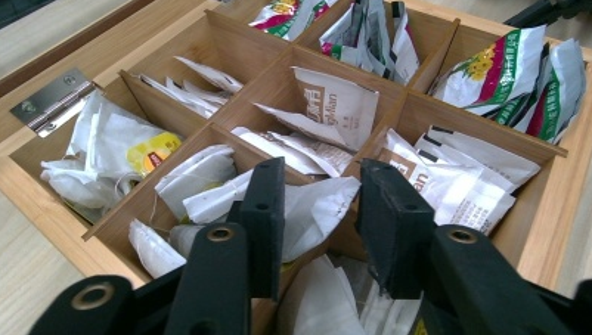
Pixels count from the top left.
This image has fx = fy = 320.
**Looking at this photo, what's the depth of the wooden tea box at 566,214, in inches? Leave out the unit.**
4.7

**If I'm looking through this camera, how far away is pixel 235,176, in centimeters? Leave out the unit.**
16.6

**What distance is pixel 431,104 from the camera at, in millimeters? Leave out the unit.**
155

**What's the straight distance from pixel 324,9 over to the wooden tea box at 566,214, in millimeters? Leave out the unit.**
178

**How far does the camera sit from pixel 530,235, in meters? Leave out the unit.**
0.117

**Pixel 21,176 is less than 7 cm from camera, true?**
No

